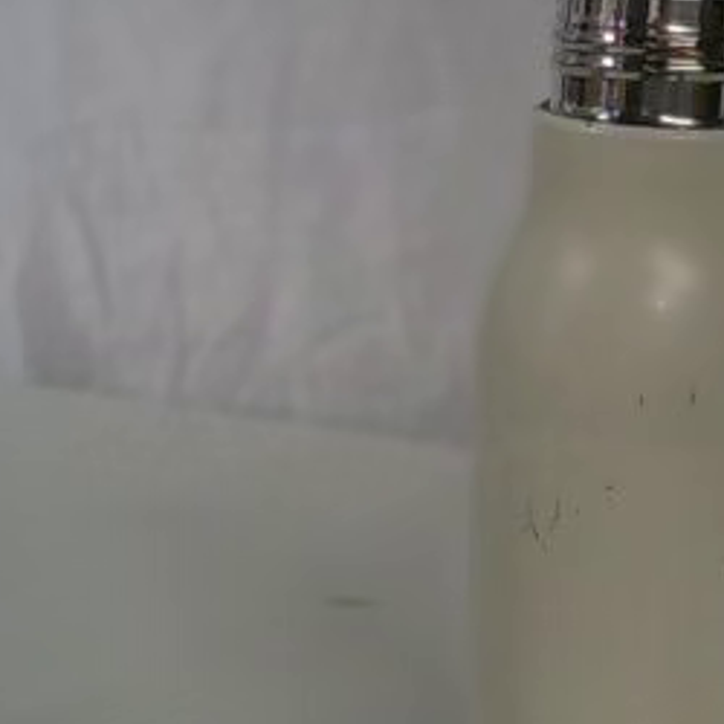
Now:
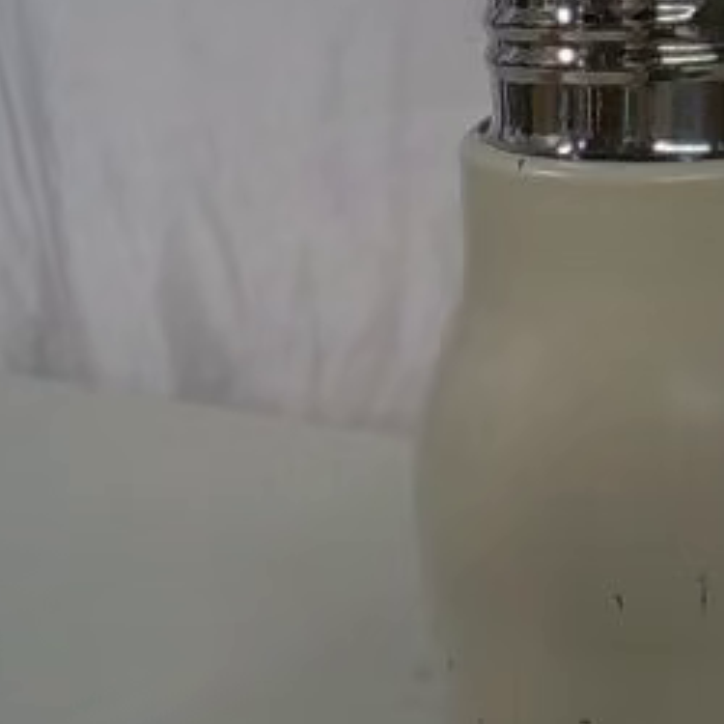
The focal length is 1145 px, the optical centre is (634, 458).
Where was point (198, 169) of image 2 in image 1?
[70, 168]
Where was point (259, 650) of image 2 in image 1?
[176, 588]
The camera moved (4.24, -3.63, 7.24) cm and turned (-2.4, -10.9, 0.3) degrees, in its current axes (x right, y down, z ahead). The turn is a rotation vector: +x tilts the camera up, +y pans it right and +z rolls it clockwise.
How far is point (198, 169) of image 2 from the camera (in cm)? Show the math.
Same point in image 1: (70, 168)
Lens distortion: small
With the camera's turn undone = (70, 168) rotated by (2.4, 10.9, -0.3) degrees = (314, 141)
Disparity in x = 314 - 198 = 116 px
Pixels from centre = 314 - 634 = -320 px
Depth = (focal length * move right - pixels from centre * move ahead) / disparity = (1145 * 4.24 - (-320) * 7.24) / 116 = (4854.8 - (-2316.8)) / 116 = 7171.6 / 116 = 61.8 cm
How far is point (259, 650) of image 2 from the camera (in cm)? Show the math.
Same point in image 1: (176, 588)
Lens distortion: small
With the camera's turn undone = (176, 588) rotated by (2.4, 10.9, -0.3) degrees = (415, 535)
Disparity in x = 415 - 259 = 156 px
Pixels from centre = 415 - 634 = -219 px
Depth = (focal length * move right - pixels from centre * move ahead) / disparity = (1145 * 4.24 - (-219) * 7.24) / 156 = (4854.8 - (-1585.56)) / 156 = 6440.36 / 156 = 41.3 cm
